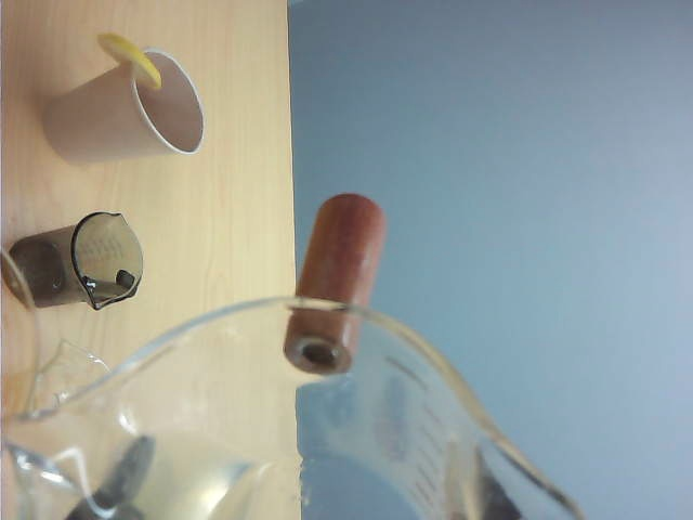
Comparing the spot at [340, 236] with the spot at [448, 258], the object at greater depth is the spot at [448, 258].
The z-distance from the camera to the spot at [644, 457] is 0.69 m.
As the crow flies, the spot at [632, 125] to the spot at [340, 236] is 0.77 m.
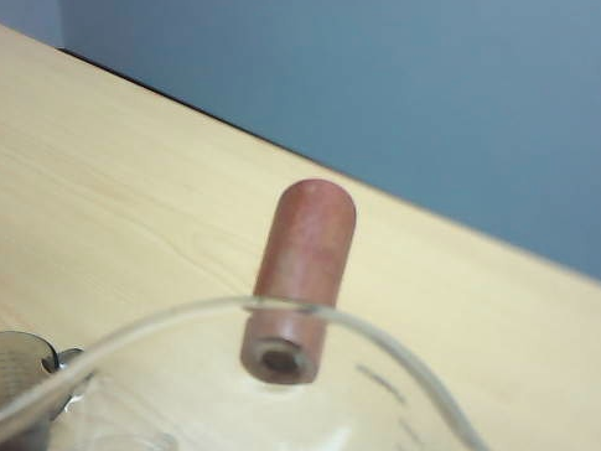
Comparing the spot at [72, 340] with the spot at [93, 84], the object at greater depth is the spot at [93, 84].
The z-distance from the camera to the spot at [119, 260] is 0.46 m.
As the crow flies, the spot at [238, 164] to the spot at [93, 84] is 0.24 m.
